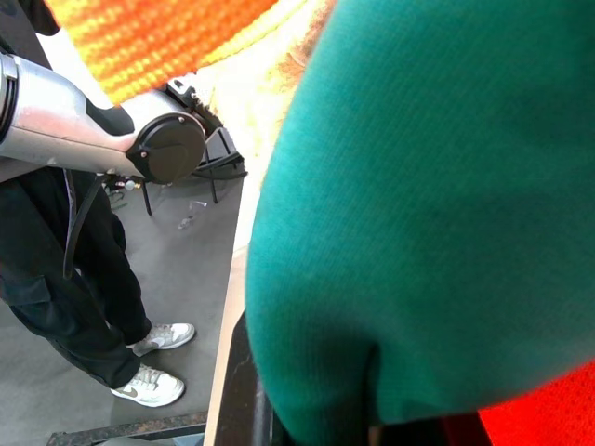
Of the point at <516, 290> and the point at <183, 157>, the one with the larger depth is the point at <183, 157>.
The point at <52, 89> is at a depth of 241 mm.
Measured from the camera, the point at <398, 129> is 51 mm away.
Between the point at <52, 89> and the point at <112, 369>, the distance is 997 mm.
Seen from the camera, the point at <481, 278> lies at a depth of 56 mm.
